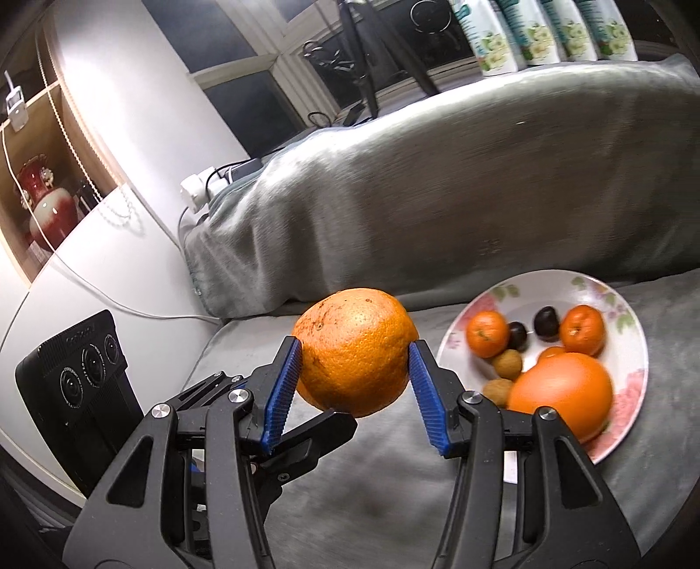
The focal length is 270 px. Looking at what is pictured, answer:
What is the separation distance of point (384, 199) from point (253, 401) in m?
0.184

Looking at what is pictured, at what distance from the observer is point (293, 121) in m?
0.895

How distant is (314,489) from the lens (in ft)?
0.629

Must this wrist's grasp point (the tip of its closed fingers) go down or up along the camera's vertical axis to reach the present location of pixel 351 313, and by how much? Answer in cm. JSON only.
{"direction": "up", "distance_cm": 2.0}

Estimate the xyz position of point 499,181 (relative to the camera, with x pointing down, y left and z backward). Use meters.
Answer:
(-0.071, -0.110, -0.170)

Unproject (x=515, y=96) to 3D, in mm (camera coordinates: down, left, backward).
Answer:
(-118, -108, -124)

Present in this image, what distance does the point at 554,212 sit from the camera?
165mm

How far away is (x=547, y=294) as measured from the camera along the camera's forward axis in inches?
7.61

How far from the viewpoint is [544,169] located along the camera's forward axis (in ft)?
0.479

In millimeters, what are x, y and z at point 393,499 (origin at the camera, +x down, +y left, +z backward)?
(175, -33, -157)

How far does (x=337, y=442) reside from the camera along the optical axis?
0.330 ft

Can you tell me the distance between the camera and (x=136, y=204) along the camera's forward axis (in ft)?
1.344

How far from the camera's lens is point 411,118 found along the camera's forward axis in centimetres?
17.3

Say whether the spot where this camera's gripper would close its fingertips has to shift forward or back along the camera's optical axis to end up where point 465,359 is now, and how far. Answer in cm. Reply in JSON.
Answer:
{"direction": "forward", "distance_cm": 7.4}

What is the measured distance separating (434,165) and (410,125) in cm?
3.5

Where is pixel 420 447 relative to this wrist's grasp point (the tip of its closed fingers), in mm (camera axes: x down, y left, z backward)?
(103, -55, -54)

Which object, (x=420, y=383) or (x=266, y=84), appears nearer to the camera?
(x=420, y=383)

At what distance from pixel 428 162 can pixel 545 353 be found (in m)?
0.171

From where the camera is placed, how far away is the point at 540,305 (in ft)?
0.642

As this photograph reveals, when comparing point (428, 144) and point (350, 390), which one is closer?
point (350, 390)

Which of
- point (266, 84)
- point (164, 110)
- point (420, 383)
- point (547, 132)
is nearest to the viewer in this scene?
point (420, 383)

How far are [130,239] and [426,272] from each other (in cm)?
53.8

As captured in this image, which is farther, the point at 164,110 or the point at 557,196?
the point at 164,110

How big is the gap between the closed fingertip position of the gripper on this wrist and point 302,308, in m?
0.295

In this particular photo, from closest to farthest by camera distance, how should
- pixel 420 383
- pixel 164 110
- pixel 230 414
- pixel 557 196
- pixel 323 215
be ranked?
pixel 230 414
pixel 420 383
pixel 557 196
pixel 323 215
pixel 164 110

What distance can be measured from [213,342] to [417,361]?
52.2cm

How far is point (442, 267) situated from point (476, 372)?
10.9 centimetres
